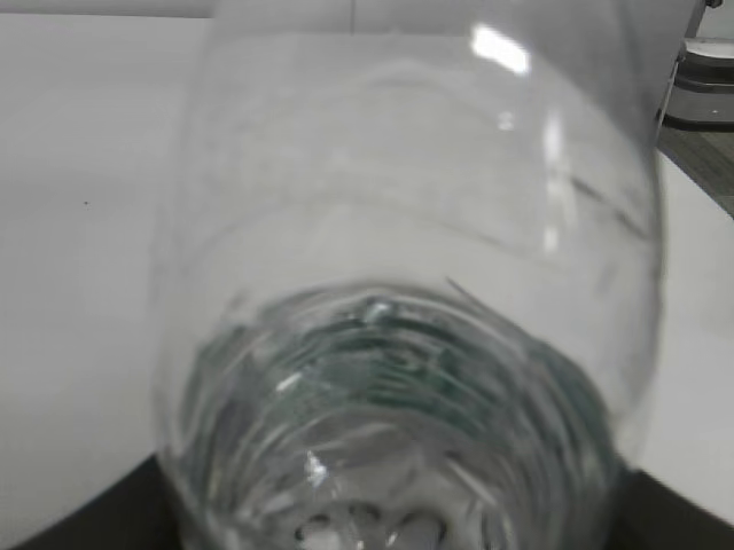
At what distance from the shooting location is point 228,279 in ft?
0.797

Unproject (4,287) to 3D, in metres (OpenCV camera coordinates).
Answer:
(-0.152, 0.013, 0.238)

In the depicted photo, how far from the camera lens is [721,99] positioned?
2183 millimetres

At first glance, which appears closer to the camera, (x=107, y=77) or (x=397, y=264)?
(x=397, y=264)

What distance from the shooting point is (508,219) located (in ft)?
0.955

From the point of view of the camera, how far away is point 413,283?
24.5cm

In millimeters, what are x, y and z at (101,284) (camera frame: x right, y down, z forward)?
(-113, 12, 242)

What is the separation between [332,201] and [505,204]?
93mm

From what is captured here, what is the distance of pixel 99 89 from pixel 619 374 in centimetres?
39.6

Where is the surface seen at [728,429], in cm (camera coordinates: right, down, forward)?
(12.5, 6.0, 19.6)

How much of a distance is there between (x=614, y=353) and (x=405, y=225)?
0.365 ft

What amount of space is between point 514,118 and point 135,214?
25.4 centimetres

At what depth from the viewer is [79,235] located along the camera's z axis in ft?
0.885

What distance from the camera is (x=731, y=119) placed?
221.7 cm

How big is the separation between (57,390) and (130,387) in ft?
0.078

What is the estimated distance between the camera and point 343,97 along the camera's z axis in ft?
1.314

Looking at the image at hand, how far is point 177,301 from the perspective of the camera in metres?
0.231

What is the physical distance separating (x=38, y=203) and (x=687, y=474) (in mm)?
307

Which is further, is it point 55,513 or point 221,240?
point 221,240

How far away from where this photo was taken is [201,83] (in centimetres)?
43.0

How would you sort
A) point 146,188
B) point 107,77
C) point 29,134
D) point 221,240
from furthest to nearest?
point 107,77, point 29,134, point 146,188, point 221,240

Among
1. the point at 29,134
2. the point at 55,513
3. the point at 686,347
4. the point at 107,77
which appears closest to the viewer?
the point at 55,513

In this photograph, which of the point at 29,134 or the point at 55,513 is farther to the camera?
the point at 29,134
